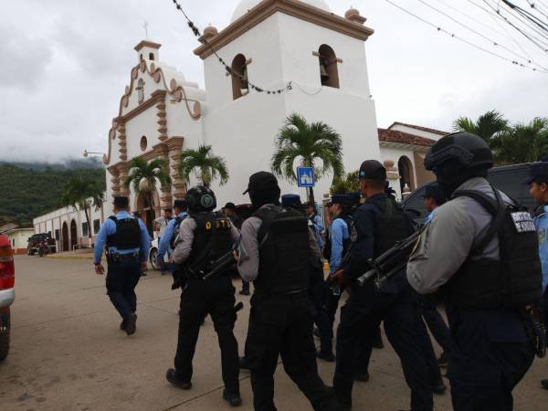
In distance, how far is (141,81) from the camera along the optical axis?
23578mm

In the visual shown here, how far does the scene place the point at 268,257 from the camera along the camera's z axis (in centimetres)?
278

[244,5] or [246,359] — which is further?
[244,5]

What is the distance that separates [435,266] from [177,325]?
15.8 feet

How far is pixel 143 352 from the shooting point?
482 centimetres

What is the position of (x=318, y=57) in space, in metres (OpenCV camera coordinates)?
(1.75, -5.84, 16.73)

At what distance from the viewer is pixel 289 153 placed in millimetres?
12828

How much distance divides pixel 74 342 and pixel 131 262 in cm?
122

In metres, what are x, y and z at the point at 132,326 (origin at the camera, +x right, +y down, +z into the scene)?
(-1.81, 1.55, 5.41)

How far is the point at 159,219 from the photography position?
11.8 metres

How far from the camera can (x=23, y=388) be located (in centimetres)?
393

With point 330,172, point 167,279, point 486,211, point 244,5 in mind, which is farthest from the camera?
point 244,5

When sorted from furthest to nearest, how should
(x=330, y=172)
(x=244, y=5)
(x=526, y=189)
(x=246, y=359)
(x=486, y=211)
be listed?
(x=244, y=5)
(x=330, y=172)
(x=526, y=189)
(x=246, y=359)
(x=486, y=211)

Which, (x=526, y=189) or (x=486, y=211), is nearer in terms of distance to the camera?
(x=486, y=211)

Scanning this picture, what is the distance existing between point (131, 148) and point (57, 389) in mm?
22180

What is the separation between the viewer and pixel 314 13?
54.2ft

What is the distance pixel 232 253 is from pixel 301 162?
9723 millimetres

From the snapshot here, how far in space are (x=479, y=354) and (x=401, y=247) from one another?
763 millimetres

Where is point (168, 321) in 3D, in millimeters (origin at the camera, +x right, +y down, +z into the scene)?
(-1561, 1710, 6254)

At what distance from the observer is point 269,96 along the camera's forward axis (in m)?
15.9

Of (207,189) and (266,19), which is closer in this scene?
(207,189)

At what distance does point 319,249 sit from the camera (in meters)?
3.57

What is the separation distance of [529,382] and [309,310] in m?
2.17
